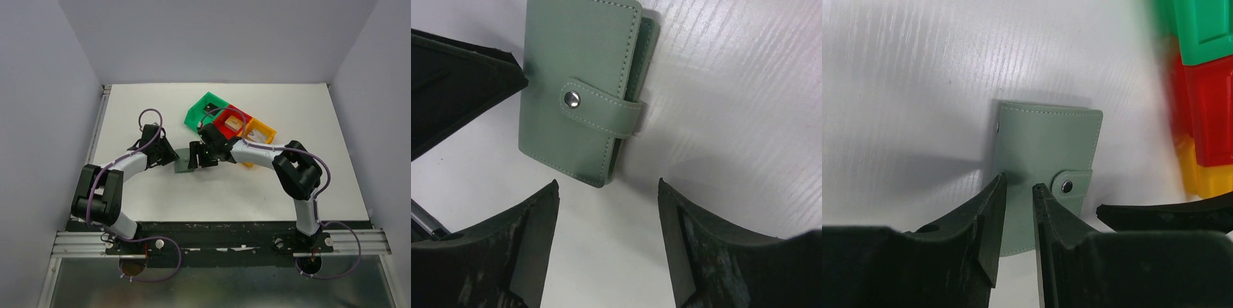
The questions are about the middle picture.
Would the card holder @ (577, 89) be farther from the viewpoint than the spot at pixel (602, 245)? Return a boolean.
false
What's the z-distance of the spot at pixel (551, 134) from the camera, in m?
The spot at pixel (551, 134) sits about 0.159 m away.
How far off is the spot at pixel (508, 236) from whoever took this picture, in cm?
8.1 cm from the camera.
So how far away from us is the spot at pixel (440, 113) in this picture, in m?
0.118 m from the camera.
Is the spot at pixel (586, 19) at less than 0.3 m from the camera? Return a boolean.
true
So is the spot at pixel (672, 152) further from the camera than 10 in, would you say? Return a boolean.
false
